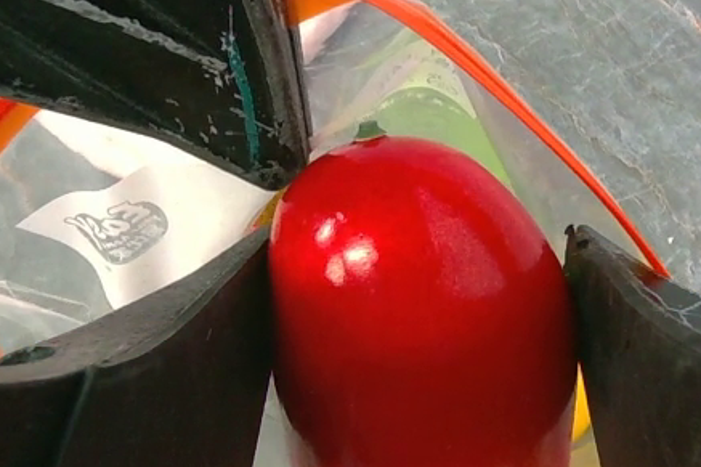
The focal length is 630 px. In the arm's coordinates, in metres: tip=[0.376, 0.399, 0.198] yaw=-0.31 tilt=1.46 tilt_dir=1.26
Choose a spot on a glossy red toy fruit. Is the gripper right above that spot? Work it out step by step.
Glossy red toy fruit: at (424, 308)
Spot straight below the gripper: (425, 233)
Gap right in the picture ≈ -0.001 m
Gap up in the picture ≈ -0.031 m
Picture right, in the arm's axes = (cos(yaw), sin(yaw)) = (cos(-0.31), sin(-0.31)) = (0.952, -0.305)
Picture up, in the arm's axes = (-sin(yaw), cos(yaw)) = (0.305, 0.952)
Move = gap right · picture right + gap up · picture up = -0.001 · (0.952, -0.305) + (-0.031) · (0.305, 0.952) = (-0.010, -0.029) m
Goal = tip + move = (0.376, 0.399) + (-0.010, -0.029) = (0.366, 0.370) m
Distance to move = √((-0.010)² + (-0.029)²) = 0.031 m
Lined up (within 0.02 m)? 0.031 ≥ 0.02, so no
